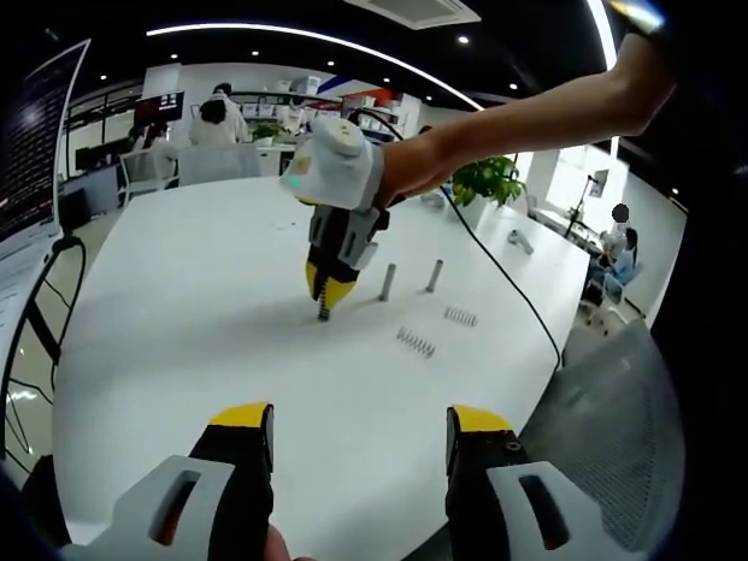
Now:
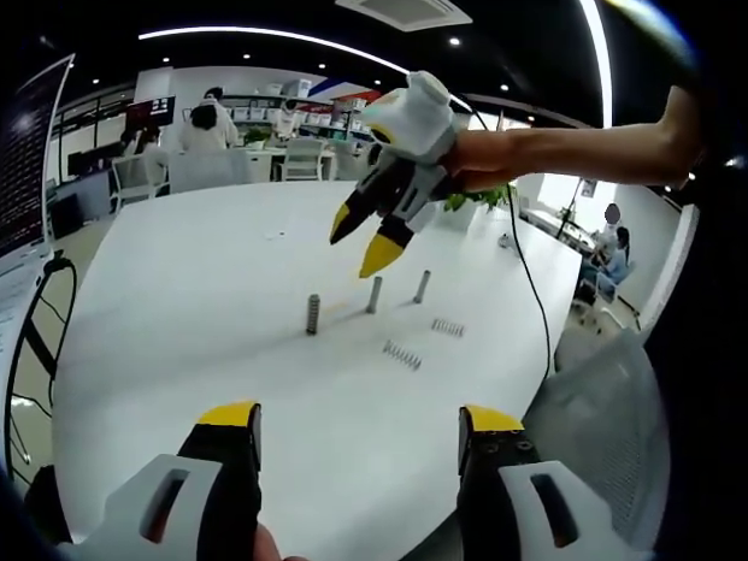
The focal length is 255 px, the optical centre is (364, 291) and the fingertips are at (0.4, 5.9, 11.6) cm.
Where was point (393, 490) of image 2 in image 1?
[401, 480]
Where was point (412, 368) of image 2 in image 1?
[425, 356]
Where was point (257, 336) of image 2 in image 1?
[267, 324]
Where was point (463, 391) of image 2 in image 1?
[474, 382]
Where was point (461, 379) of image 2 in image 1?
[474, 369]
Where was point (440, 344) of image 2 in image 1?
[453, 333]
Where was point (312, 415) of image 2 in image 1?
[323, 403]
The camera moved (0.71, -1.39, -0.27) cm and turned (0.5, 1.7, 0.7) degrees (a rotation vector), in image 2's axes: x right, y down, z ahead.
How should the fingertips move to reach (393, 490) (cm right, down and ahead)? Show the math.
Same point in image 1: (401, 480)
Lens distortion: too large to triangulate
Estimated depth ≈ 17.6 cm
Right of the camera ≈ 2.6 cm
Down from the camera ≈ 17.9 cm
Offset = (right, down, depth) - fingertips = (2.6, 17.9, 17.6) - (0.4, 5.9, 11.6) = (2.2, 12.0, 6.0) cm
Between the fingers? no
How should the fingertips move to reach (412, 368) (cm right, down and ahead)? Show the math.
Same point in image 1: (425, 356)
Lens distortion: too large to triangulate
Estimated depth ≈ 30.9 cm
Right of the camera ≈ 6.1 cm
Down from the camera ≈ 9.8 cm
Offset = (right, down, depth) - fingertips = (6.1, 9.8, 30.9) - (0.4, 5.9, 11.6) = (5.7, 3.9, 19.3) cm
Between the fingers? no
